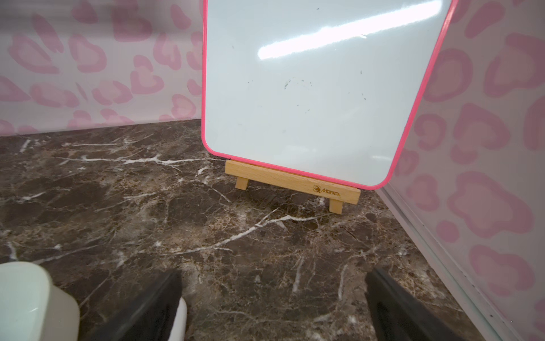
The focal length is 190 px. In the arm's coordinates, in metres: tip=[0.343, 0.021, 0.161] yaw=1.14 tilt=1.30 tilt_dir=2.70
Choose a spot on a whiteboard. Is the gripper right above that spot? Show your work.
Whiteboard: at (309, 88)
Where the gripper would land: (267, 339)
Error right in the image: about 0.048 m
Error up in the image: about 0.212 m
Image right, in the arm's axes = (cos(yaw), sin(yaw)) = (cos(1.14), sin(1.14)) = (0.418, 0.909)
Image up, in the arm's axes = (-sin(yaw), cos(yaw)) = (-0.909, 0.418)
Move = error right * image right + error up * image up = 0.048 * (0.418, 0.909) + 0.212 * (-0.909, 0.418) = (-0.173, 0.132) m
Target = tip + move = (0.343, 0.021) + (-0.173, 0.132) = (0.170, 0.153) m
Distance to move = sqrt((-0.173)^2 + 0.132^2) = 0.218 m
Lined up (within 0.02 m)? 0.218 >= 0.02, so no
